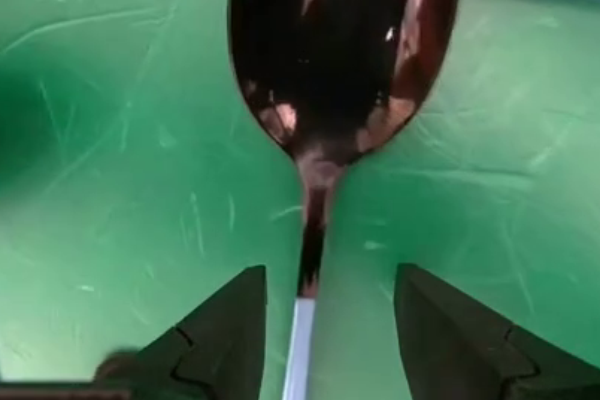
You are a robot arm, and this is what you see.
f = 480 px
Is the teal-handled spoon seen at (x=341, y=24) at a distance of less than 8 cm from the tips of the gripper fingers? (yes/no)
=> yes
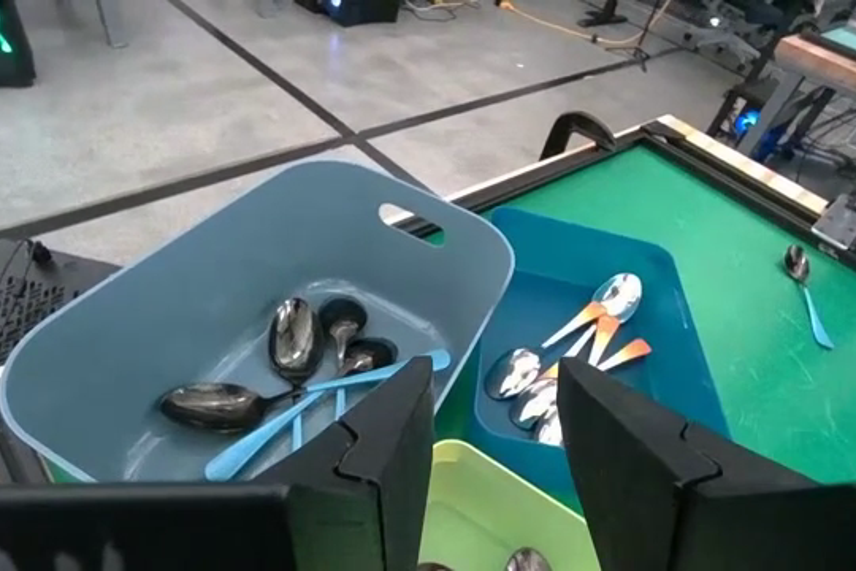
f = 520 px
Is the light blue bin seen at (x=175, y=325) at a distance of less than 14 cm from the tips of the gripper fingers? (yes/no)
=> no
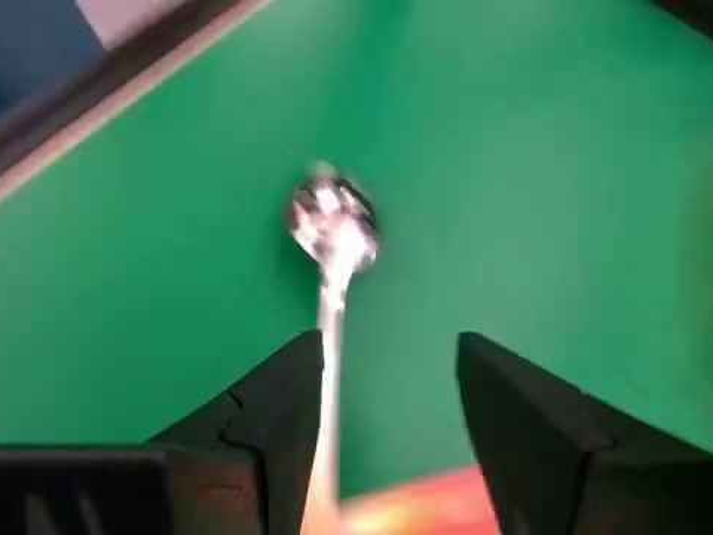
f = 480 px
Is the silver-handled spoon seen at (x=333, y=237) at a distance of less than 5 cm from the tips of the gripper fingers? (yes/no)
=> no
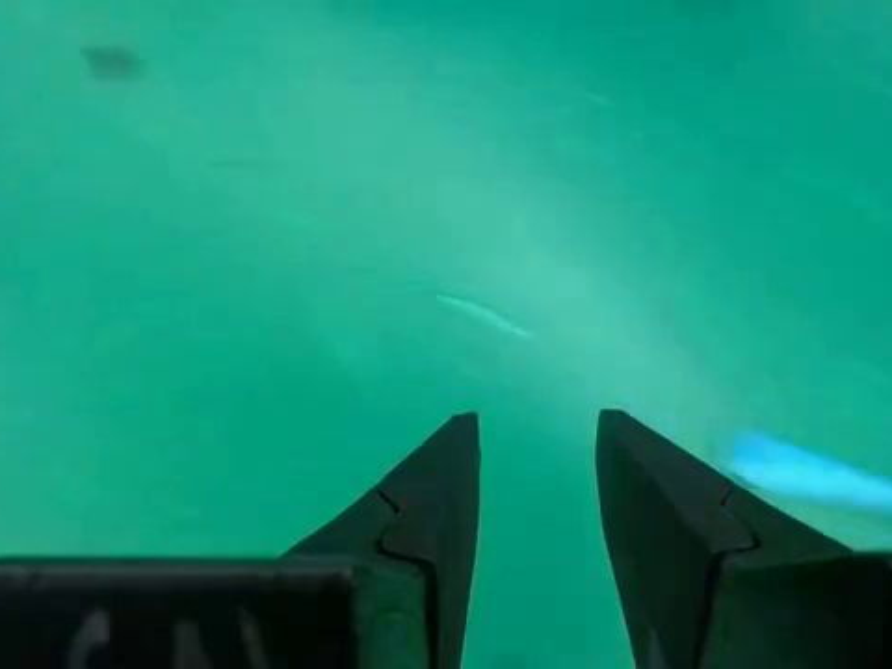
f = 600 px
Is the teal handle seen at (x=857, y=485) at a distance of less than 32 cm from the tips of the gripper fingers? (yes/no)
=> yes
